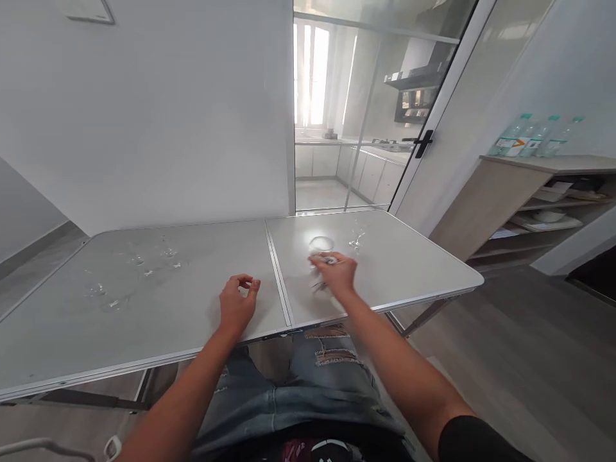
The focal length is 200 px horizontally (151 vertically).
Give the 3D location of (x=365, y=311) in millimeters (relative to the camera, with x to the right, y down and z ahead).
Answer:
(112, 212, 388)

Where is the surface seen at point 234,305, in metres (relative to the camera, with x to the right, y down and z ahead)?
(-0.153, 0.206, 0.418)

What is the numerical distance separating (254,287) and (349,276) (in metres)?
0.22

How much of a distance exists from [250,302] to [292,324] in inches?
4.93

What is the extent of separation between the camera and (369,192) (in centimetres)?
238.5

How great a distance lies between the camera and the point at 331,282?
0.43 metres

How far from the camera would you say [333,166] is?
9.823 feet

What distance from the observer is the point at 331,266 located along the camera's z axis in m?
0.44

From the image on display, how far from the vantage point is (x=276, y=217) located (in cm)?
84.4

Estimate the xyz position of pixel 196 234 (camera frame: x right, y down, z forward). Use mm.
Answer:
(-406, 17, 735)

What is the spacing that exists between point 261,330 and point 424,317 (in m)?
0.74

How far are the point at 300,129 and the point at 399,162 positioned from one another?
189.6 centimetres

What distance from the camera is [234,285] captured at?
439 mm

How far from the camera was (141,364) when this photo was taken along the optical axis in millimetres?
385

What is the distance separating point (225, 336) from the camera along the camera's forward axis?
0.39 metres

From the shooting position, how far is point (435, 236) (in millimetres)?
1331
